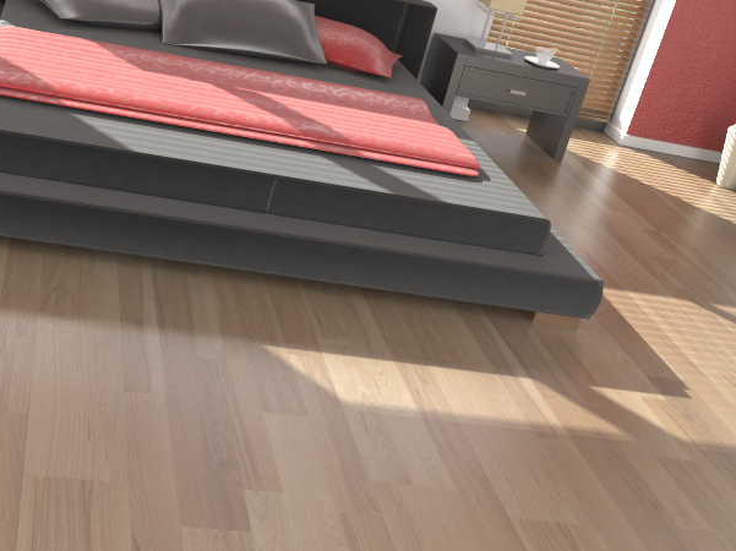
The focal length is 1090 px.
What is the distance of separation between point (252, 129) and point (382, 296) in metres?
0.70

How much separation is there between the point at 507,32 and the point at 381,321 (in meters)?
3.15

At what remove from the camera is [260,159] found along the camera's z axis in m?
3.38

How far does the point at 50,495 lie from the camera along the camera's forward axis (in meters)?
2.12

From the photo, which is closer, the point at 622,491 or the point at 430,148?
the point at 622,491

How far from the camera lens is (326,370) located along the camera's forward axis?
290 centimetres

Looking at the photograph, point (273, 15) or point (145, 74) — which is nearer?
point (145, 74)

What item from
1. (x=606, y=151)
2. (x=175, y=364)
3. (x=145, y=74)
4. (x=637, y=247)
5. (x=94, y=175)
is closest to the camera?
(x=175, y=364)

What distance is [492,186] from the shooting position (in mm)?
3751

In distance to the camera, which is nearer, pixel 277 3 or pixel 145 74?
pixel 145 74

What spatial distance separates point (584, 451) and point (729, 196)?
129 inches

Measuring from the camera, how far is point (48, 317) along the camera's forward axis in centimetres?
277

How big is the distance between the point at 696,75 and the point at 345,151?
3221mm

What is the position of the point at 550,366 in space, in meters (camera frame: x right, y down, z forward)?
(0.54, 0.27, 3.30)

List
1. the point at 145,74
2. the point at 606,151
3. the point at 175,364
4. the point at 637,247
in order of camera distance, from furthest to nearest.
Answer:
1. the point at 606,151
2. the point at 637,247
3. the point at 145,74
4. the point at 175,364

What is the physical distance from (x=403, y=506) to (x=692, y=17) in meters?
4.37

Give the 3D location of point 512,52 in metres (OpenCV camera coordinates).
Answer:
(0.73, -1.13, 5.60)

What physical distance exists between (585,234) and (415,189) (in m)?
1.30

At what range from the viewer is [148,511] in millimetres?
2162

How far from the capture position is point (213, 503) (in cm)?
224

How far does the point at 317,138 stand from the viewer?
3632mm

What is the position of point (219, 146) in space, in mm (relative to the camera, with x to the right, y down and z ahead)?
(-467, -407, 3405)

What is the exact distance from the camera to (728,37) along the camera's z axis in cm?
610
